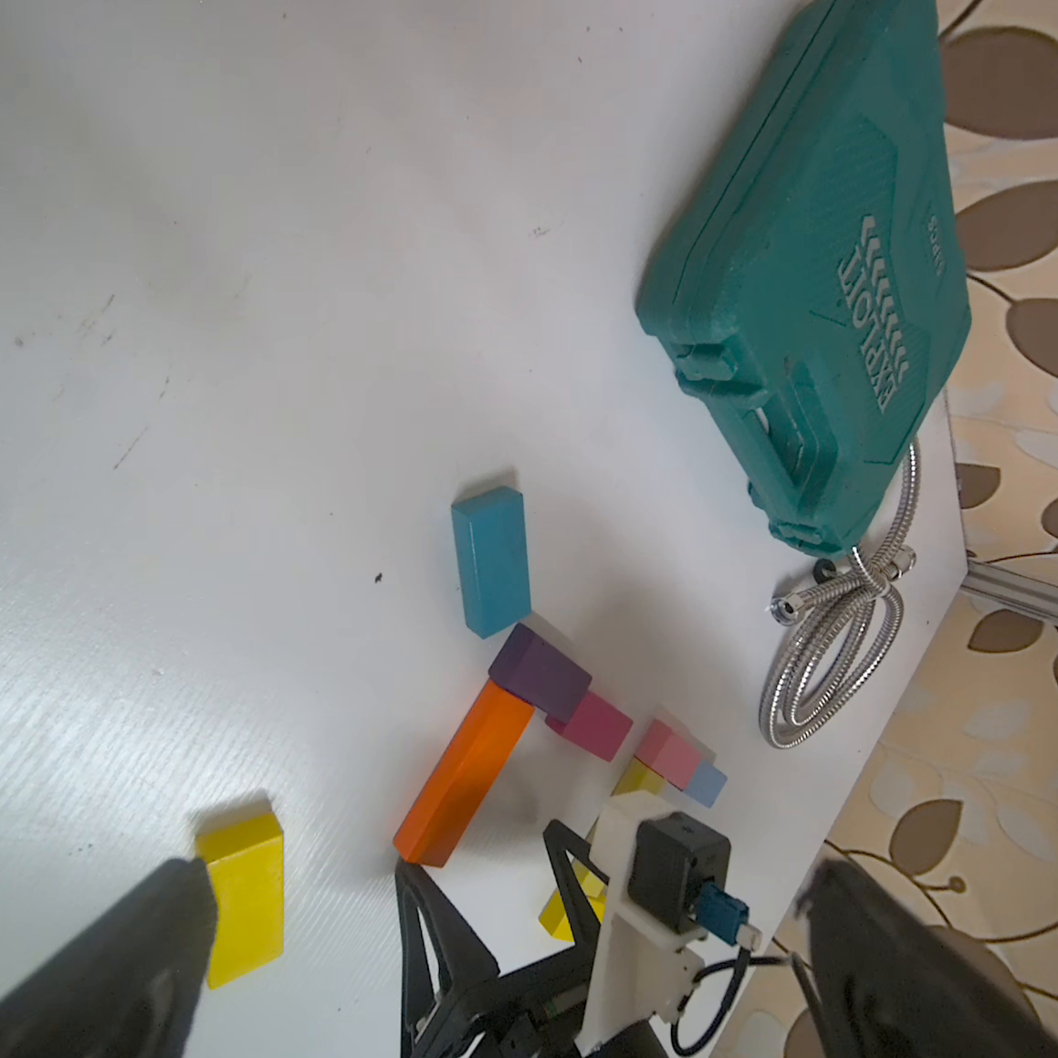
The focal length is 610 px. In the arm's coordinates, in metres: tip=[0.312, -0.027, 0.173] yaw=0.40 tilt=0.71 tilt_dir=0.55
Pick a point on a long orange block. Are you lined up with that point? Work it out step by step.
Long orange block: pixel (478, 750)
Where the gripper would land if lowered vertically: (209, 566)
Error right in the image ≈ 0.101 m
Error up in the image ≈ -0.116 m
Image right, in the arm's axes = (cos(yaw), sin(yaw)) = (cos(0.40), sin(0.40)) = (0.921, 0.389)
Image up, in the arm's axes = (-sin(yaw), cos(yaw)) = (-0.389, 0.921)
Move = error right × image right + error up × image up = 0.101 × (0.921, 0.389) + (-0.116) × (-0.389, 0.921) = (0.138, -0.068) m
New position = tip + move = (0.312, -0.027) + (0.138, -0.068) = (0.450, -0.095) m
Distance to move = √(0.138² + (-0.068)²) = 0.154 m
Lined up (within 0.02 m)? 0.154 ≥ 0.02, so no
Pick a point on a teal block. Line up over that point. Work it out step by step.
Teal block: pixel (490, 515)
Where the gripper would land if lowered vertically: (209, 566)
Error right in the image ≈ 0.108 m
Error up in the image ≈ -0.002 m
Image right, in the arm's axes = (cos(yaw), sin(yaw)) = (cos(0.40), sin(0.40)) = (0.921, 0.389)
Image up, in the arm's axes = (-sin(yaw), cos(yaw)) = (-0.389, 0.921)
Move = error right × image right + error up × image up = 0.108 × (0.921, 0.389) + (-0.002) × (-0.389, 0.921) = (0.100, 0.040) m
New position = tip + move = (0.312, -0.027) + (0.100, 0.040) = (0.412, 0.013) m
Distance to move = √(0.100² + 0.040²) = 0.108 m
Lined up to begin with (within 0.02 m)? 0.108 ≥ 0.02, so no
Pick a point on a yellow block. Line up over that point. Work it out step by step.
Yellow block: pixel (241, 853)
Where the gripper would land if lowered vertically: (209, 566)
Error right in the image ≈ -0.010 m (measured in the arm's xy plane; from this camera angle, the point appears right of the landing spot)
Error up in the image ≈ -0.109 m
Image right, in the arm's axes = (cos(yaw), sin(yaw)) = (cos(0.40), sin(0.40)) = (0.921, 0.389)
Image up, in the arm's axes = (-sin(yaw), cos(yaw)) = (-0.389, 0.921)
Move = error right × image right + error up × image up = -0.010 × (0.921, 0.389) + (-0.109) × (-0.389, 0.921) = (0.033, -0.104) m
New position = tip + move = (0.312, -0.027) + (0.033, -0.104) = (0.345, -0.131) m
Distance to move = √(0.033² + (-0.104)²) = 0.109 m
Lined up to begin with (within 0.02 m)? 0.109 ≥ 0.02, so no
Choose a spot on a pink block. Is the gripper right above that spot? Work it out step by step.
Pink block: pixel (600, 724)
Where the gripper would land if lowered vertically: (209, 566)
Error right in the image ≈ 0.183 m
Error up in the image ≈ -0.137 m
Image right, in the arm's axes = (cos(yaw), sin(yaw)) = (cos(0.40), sin(0.40)) = (0.921, 0.389)
Image up, in the arm's axes = (-sin(yaw), cos(yaw)) = (-0.389, 0.921)
Move = error right × image right + error up × image up = 0.183 × (0.921, 0.389) + (-0.137) × (-0.389, 0.921) = (0.222, -0.055) m
New position = tip + move = (0.312, -0.027) + (0.222, -0.055) = (0.534, -0.082) m
Distance to move = √(0.222² + (-0.055)²) = 0.229 m
Lined up (within 0.02 m)? 0.229 ≥ 0.02, so no
